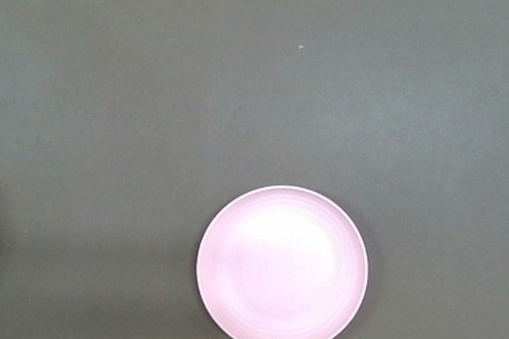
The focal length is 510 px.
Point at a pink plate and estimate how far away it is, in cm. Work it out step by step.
Pixel: (282, 253)
Endpoints: (198, 269), (367, 269)
Span in pixels = 367 - 198 = 169 px
Actual span ≈ 19.6 cm
Distance = focal length * actual span / span in pixels = 510 * 19.6 / 169 = 59.1 cm
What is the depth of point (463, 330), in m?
0.609
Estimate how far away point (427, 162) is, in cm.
59.0
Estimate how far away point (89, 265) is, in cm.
62.2
